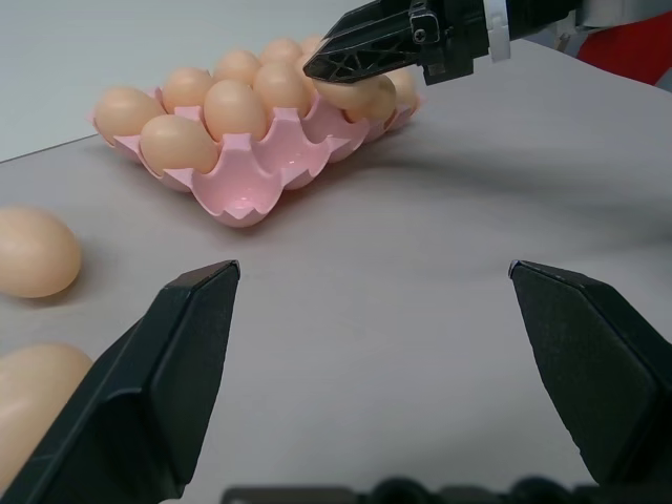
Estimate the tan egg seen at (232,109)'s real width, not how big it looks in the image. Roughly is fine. About 4 cm
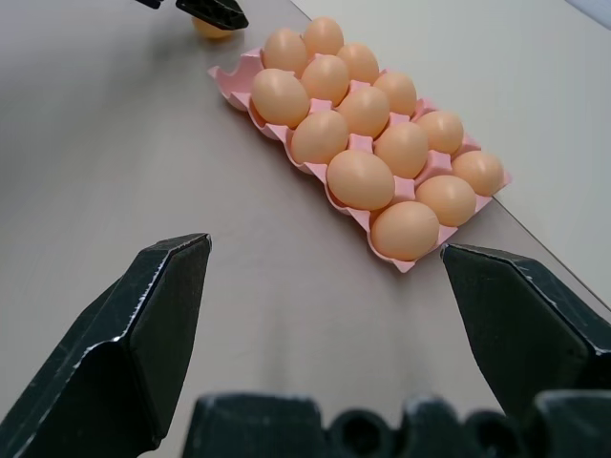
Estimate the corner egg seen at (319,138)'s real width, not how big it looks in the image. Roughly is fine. About 4 cm
